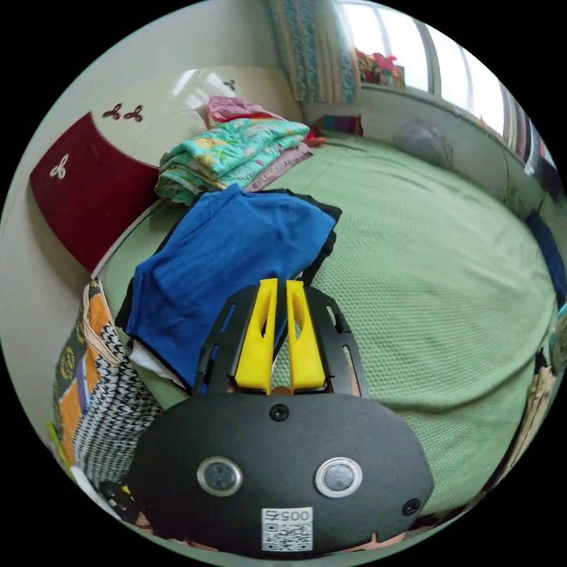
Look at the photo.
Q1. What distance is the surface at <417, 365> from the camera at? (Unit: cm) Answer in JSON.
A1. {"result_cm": 16.7}

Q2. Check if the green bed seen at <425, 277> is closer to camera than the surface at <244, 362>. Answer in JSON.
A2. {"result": false}

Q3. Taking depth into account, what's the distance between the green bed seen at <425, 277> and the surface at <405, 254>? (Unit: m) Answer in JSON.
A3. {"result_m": 0.058}

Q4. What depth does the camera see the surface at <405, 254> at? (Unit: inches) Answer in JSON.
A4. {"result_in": 10.2}

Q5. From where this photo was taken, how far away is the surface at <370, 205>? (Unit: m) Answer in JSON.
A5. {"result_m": 0.355}

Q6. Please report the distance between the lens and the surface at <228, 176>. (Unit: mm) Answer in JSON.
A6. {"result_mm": 372}

